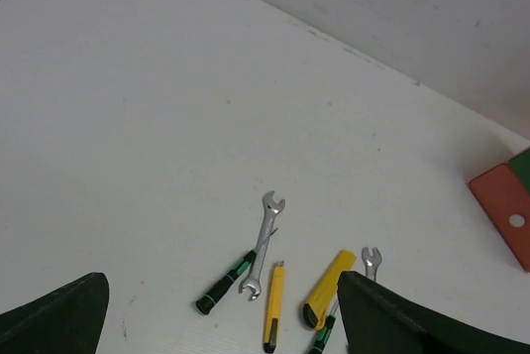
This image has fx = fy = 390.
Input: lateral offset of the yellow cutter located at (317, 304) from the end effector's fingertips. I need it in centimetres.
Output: right 10.0 cm
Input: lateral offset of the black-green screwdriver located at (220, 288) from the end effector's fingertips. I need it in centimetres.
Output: left 1.2 cm
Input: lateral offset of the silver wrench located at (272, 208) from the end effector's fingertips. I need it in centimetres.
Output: right 5.1 cm
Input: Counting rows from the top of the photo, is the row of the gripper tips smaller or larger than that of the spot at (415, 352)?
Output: smaller
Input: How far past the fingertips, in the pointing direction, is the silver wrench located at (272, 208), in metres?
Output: 0.256 m
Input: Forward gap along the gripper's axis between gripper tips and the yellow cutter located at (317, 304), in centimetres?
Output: 14.4 cm
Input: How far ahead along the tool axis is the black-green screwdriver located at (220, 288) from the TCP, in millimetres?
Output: 141 mm
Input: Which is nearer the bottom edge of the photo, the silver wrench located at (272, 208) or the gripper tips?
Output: the gripper tips
